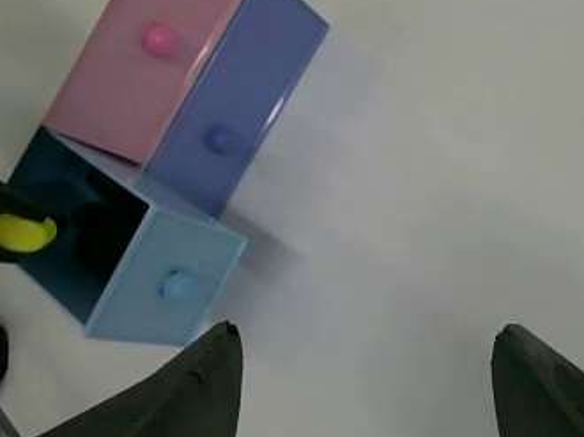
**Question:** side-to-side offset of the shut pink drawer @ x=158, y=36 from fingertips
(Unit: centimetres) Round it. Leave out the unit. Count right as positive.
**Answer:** -13

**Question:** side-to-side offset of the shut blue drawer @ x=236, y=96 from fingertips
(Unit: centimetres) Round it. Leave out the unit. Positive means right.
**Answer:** -9

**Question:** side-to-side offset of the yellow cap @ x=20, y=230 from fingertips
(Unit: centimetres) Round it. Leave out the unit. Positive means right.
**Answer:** -16

